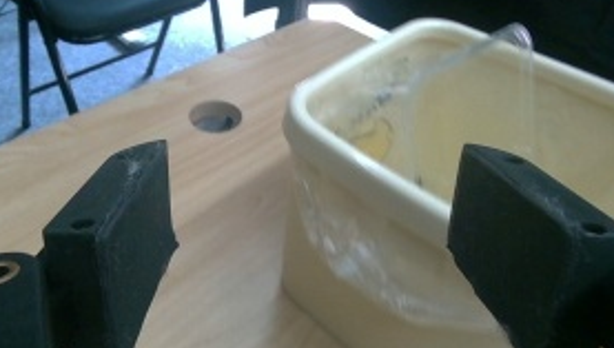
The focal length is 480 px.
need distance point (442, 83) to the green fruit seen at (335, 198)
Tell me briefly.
This photo doesn't show any green fruit.
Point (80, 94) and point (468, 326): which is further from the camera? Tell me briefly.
Of point (80, 94) and point (468, 326), the more distant from the viewpoint is point (80, 94).
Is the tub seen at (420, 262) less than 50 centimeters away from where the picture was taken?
Yes.
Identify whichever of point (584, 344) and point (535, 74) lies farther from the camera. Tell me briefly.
In this photo, of point (584, 344) and point (535, 74), the more distant one is point (535, 74).
